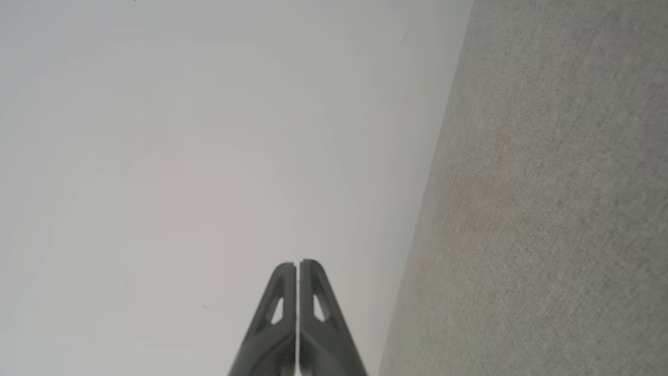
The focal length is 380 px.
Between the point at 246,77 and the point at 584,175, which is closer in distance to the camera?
the point at 584,175

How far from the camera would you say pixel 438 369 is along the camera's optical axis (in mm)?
352

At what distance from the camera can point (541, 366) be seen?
0.703 ft

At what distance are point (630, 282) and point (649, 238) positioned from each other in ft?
0.067

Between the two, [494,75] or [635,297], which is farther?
[494,75]

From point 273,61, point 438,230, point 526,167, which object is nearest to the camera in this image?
point 526,167

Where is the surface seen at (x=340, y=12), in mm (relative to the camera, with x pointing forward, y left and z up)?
(460, -8, 204)

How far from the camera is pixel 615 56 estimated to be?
0.599 ft

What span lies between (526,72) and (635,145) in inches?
3.86

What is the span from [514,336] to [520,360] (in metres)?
0.014

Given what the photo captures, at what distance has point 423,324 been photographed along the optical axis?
0.401 meters

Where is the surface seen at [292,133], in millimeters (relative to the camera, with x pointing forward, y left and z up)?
(507, 55, 71)

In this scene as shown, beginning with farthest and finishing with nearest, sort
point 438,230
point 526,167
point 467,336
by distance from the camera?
point 438,230, point 467,336, point 526,167

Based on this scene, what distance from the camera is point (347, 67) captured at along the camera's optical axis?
1.587 feet

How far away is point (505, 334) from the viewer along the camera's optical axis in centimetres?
24.8

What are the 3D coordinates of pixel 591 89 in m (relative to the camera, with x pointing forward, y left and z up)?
(0.195, -0.121, 0.046)

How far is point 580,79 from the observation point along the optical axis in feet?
0.668

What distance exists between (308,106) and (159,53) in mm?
192

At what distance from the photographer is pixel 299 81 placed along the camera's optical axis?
0.483m

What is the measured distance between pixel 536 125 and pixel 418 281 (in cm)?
24.1

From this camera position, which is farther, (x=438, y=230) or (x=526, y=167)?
(x=438, y=230)

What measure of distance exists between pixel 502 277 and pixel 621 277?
0.089 m

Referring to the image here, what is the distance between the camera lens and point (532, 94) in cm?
24.2
